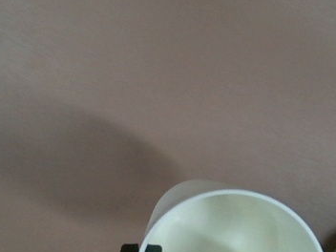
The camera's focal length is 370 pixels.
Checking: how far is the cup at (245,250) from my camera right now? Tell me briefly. Roughly 7.7 in.
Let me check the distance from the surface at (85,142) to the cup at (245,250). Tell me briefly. Roughly 5.4 in in a straight line.
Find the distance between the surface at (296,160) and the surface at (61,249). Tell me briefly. Roughly 7.5 in.
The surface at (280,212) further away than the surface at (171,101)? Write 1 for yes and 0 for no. 0
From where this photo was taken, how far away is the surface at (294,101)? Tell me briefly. Somewhere near 11.2 in.
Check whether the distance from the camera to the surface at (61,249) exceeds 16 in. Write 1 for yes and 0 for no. 0
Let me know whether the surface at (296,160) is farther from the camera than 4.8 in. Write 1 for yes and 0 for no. 1
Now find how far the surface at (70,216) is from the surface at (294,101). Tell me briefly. Around 7.5 in.
